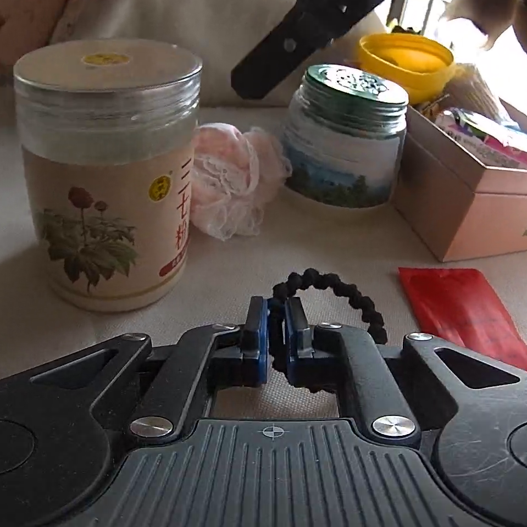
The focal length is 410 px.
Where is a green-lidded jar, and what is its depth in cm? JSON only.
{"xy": [344, 141], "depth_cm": 22.6}
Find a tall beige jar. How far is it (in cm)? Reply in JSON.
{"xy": [111, 175], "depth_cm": 13.1}
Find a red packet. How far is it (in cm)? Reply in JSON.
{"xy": [467, 317], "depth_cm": 19.8}
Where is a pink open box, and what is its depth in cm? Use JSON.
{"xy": [501, 202], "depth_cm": 22.5}
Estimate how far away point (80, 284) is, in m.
0.156
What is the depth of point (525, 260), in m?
0.262
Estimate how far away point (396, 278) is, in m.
0.224
